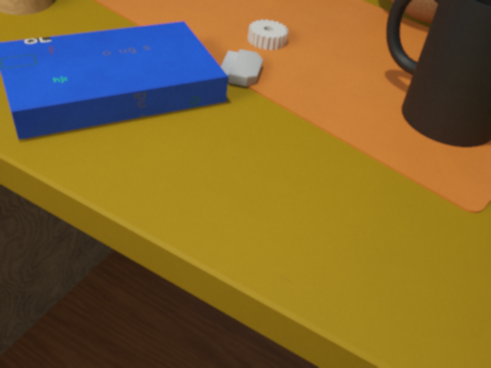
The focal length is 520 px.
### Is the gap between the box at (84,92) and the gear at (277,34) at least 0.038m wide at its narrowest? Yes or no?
yes

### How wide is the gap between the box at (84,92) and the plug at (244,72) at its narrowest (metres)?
0.006m

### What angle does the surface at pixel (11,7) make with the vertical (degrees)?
0°

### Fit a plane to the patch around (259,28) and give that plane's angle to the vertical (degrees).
89°

